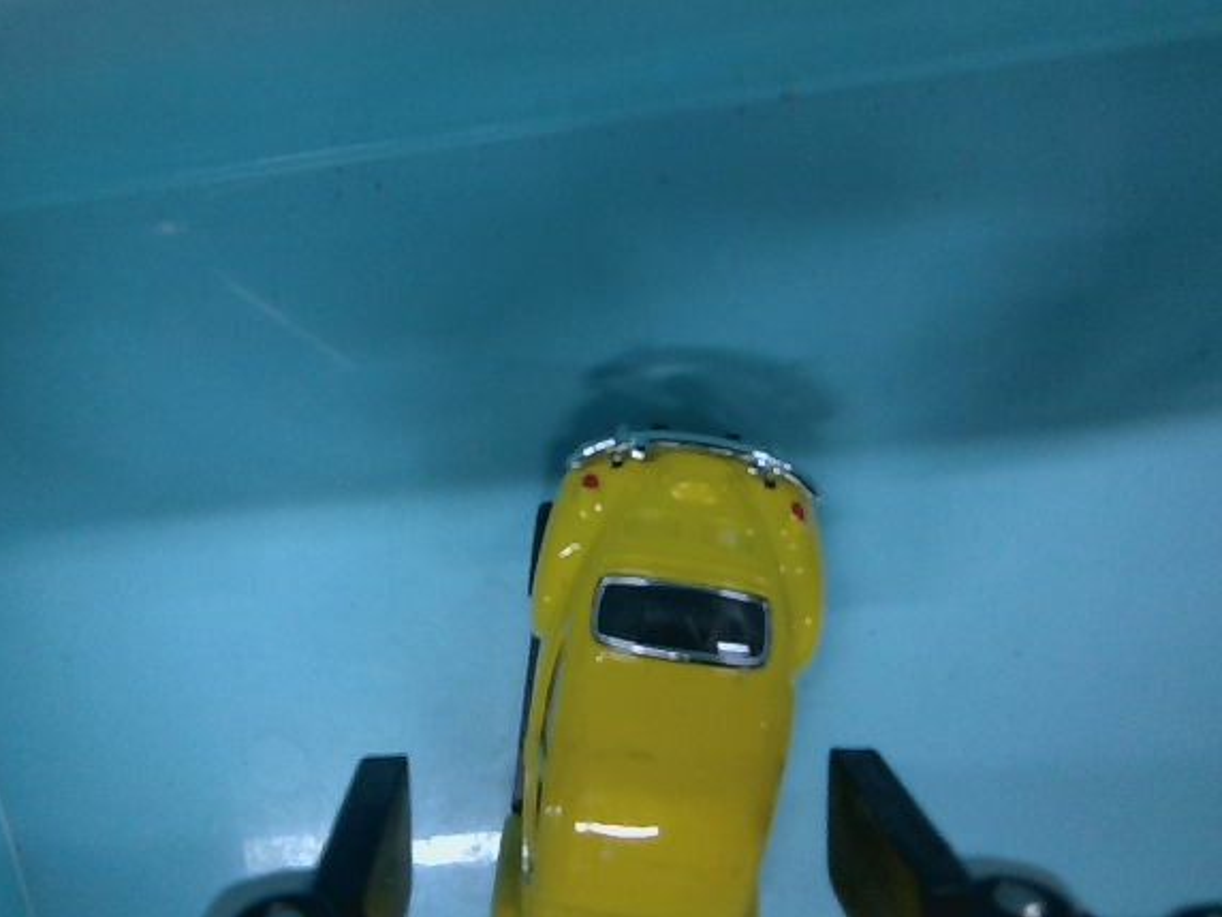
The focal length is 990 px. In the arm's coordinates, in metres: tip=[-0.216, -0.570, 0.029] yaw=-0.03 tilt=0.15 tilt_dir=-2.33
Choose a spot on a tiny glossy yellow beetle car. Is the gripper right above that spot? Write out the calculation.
Tiny glossy yellow beetle car: pixel (678, 558)
Where the gripper would land: (618, 805)
Gap right in the image ≈ 0.009 m
Gap up in the image ≈ 0.046 m
Image right, in the arm's axes = (cos(yaw), sin(yaw)) = (cos(-0.03), sin(-0.03)) = (1.000, -0.030)
Image up, in the arm's axes = (-sin(yaw), cos(yaw)) = (0.030, 1.000)
Move = gap right * image right + gap up * image up = 0.009 * (1.000, -0.030) + 0.046 * (0.030, 1.000) = (0.010, 0.046) m
Goal = tip + move = (-0.216, -0.570) + (0.010, 0.046) = (-0.206, -0.524) m
Distance to move = sqrt(0.010^2 + 0.046^2) = 0.047 m
Lined up (within 0.02 m)? 0.047 >= 0.02, so no
